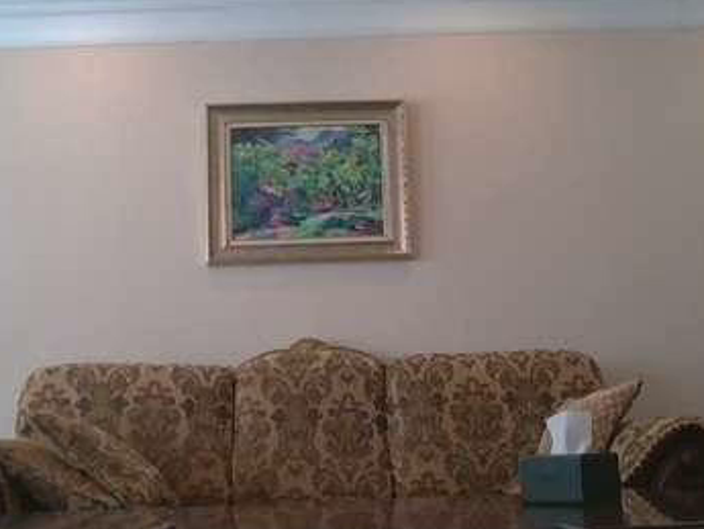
In this image, the depth of the surface at <696, 374> is roughly 306 cm.
Measured point to point, the surface at <241, 466> and the surface at <192, 148> are 131 cm apart.
Going straight from the surface at <264, 41> to the surface at <278, 266> covers 93 cm.
